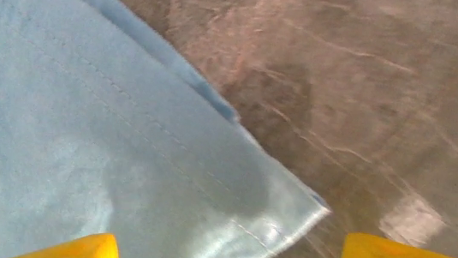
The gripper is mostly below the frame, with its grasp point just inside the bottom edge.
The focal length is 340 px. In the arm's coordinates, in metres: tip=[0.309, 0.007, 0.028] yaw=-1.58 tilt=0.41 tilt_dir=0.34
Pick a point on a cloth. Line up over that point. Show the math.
Cloth: at (89, 131)
Going straight down, the gripper lands at: (237, 226)
Gap right in the image ≈ -0.050 m
Gap up in the image ≈ 0.032 m
Image right, in the arm's axes = (cos(yaw), sin(yaw)) = (cos(-1.58), sin(-1.58)) = (-0.009, -1.000)
Image up, in the arm's axes = (-sin(yaw), cos(yaw)) = (1.000, -0.009)
Move = gap right × image right + gap up × image up = -0.050 × (-0.009, -1.000) + 0.032 × (1.000, -0.009) = (0.032, 0.050) m
Target = tip + move = (0.309, 0.007) + (0.032, 0.050) = (0.341, 0.057) m
Length of the move = √(0.032² + 0.050²) = 0.059 m
Lined up before moving (within 0.02 m)? 0.059 ≥ 0.02, so no
